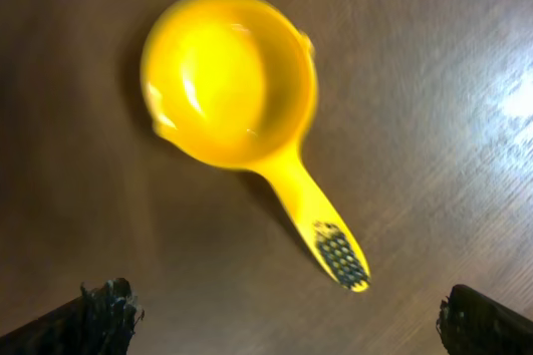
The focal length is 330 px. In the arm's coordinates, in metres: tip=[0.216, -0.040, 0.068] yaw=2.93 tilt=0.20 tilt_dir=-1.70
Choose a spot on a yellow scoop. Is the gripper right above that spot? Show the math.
Yellow scoop: at (229, 80)
Spot straight below the gripper: (294, 218)
Error right in the image ≈ -0.032 m
Error up in the image ≈ 0.066 m
Image right, in the arm's axes = (cos(yaw), sin(yaw)) = (cos(2.93), sin(2.93)) = (-0.978, 0.210)
Image up, in the arm's axes = (-sin(yaw), cos(yaw)) = (-0.210, -0.978)
Move = error right × image right + error up × image up = -0.032 × (-0.978, 0.210) + 0.066 × (-0.210, -0.978) = (0.017, -0.071) m
Target = tip + move = (0.216, -0.040) + (0.017, -0.071) = (0.233, -0.111) m
Distance to move = √(0.017² + (-0.071)²) = 0.073 m
Lined up (within 0.02 m)? 0.073 ≥ 0.02, so no
